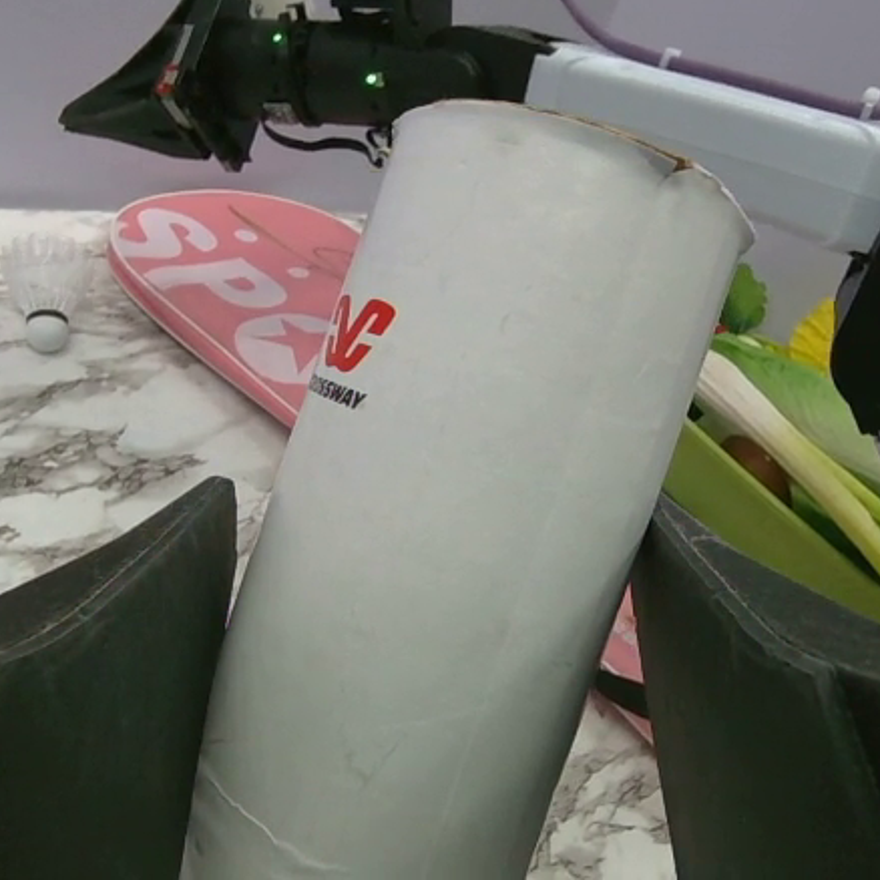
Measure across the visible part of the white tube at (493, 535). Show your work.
Physical size ≈ 5.5 cm
Edge pixels: (284, 464), (626, 581)
Apparent size = √((626 − 284)² + (581 − 464)²) = 361 px
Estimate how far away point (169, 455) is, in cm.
51.7
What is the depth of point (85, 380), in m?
0.542
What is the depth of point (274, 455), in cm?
55.3
